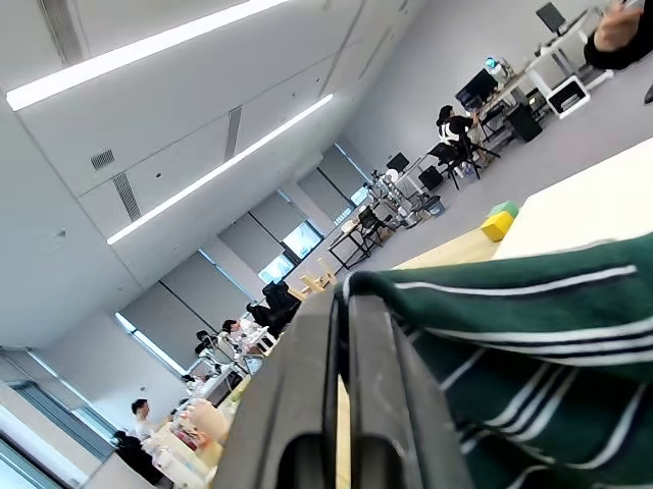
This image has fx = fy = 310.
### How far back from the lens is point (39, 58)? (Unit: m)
1.7 metres.

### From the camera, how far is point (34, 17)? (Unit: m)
1.5 metres.

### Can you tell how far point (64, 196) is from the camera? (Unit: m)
2.5 metres.

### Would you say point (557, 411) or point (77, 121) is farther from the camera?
Point (77, 121).

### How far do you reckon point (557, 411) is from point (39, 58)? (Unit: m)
2.6 metres.

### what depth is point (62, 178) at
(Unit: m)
2.3 metres.

